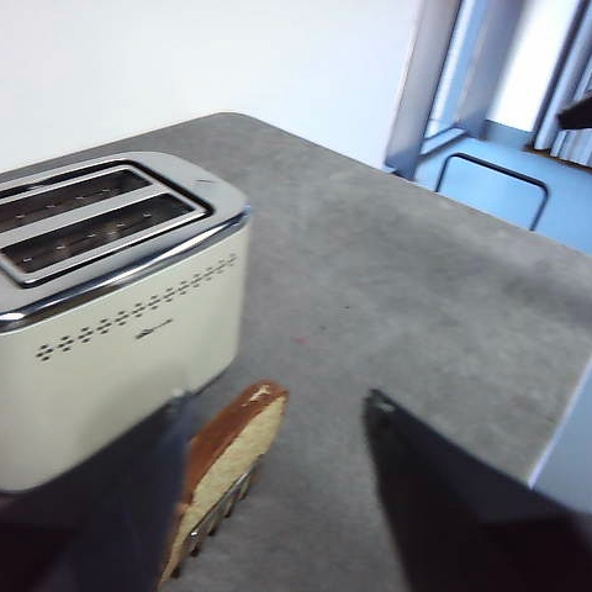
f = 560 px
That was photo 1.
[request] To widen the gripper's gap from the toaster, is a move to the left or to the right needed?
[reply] Right
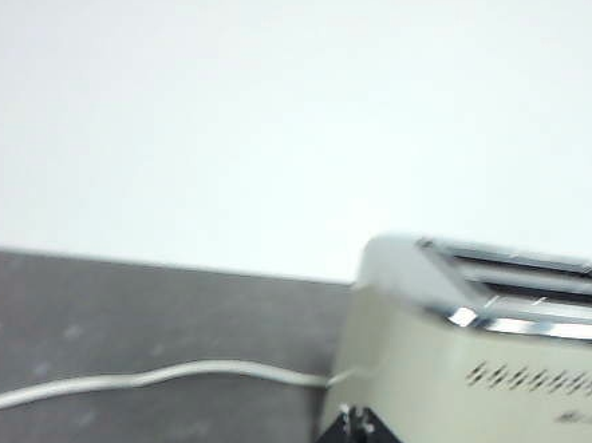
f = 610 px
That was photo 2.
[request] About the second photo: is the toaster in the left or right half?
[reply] Right
